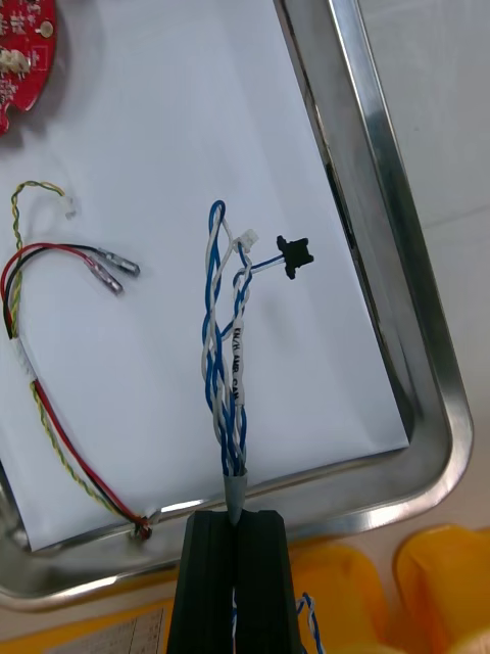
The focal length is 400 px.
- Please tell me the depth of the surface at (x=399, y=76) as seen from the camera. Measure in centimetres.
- 18.0 centimeters.
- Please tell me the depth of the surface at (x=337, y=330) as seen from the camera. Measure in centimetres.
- 19.8 centimeters.
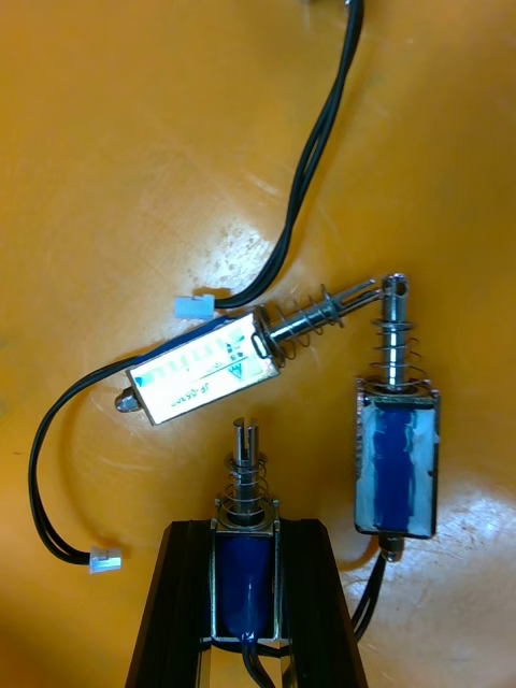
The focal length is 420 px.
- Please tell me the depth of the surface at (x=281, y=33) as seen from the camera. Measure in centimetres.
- 8.2 centimeters.
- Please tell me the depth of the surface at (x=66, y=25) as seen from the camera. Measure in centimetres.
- 8.9 centimeters.
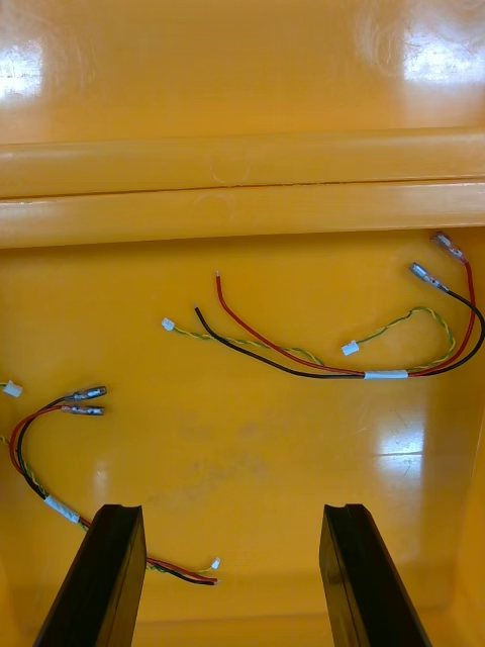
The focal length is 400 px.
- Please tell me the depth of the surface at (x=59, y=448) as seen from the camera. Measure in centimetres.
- 22.7 centimeters.
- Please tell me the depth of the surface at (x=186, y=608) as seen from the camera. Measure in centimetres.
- 27.2 centimeters.
